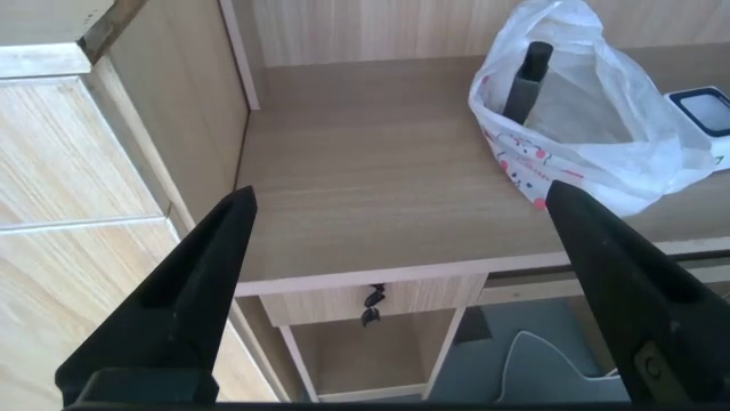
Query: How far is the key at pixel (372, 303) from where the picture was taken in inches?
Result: 18.1 inches
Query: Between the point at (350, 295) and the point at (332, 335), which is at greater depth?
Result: The point at (332, 335)
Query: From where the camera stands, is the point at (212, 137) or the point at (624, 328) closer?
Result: The point at (624, 328)
